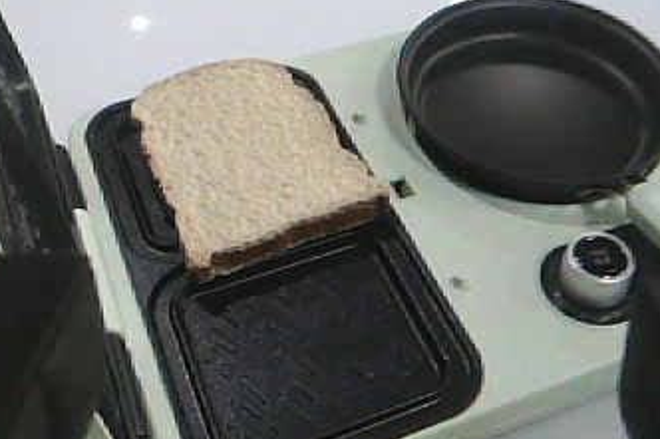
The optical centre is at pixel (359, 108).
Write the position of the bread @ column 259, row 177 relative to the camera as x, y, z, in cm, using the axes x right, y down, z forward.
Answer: (-5.1, 3.5, 50.0)
